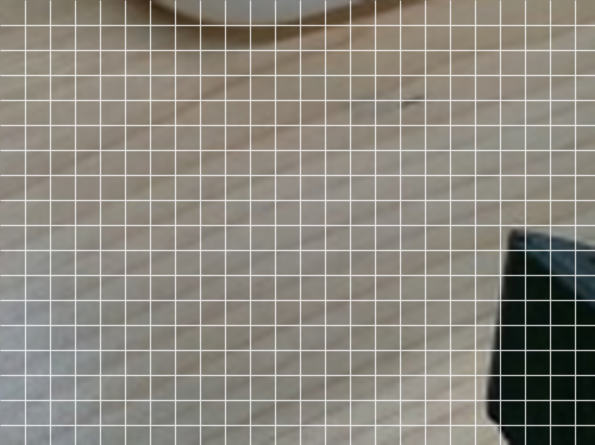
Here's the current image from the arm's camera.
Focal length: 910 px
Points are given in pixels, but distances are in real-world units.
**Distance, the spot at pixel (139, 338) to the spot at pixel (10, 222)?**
1.2 in

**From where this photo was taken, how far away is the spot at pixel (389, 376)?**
6.2 in

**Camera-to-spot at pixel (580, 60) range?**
8.5 in

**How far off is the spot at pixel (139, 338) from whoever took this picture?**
5.9 in

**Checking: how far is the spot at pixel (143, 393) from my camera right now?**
5.7 in

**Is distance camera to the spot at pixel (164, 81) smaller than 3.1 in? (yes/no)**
No

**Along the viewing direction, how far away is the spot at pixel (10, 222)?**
6.1 in

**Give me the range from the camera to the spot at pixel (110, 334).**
5.9 in

